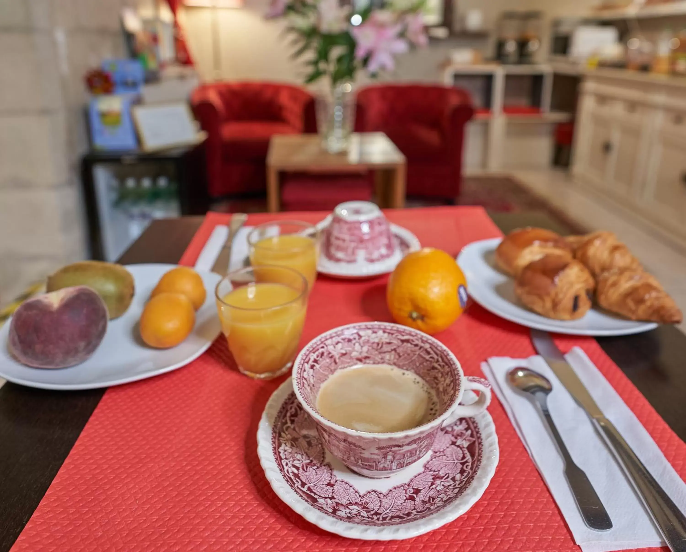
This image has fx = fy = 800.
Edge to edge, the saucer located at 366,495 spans 13.4 centimetres.
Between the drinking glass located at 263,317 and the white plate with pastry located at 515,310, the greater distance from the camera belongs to the white plate with pastry.
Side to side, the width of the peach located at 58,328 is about 7.6 centimetres.
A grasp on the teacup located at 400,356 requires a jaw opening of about 9.7 centimetres.
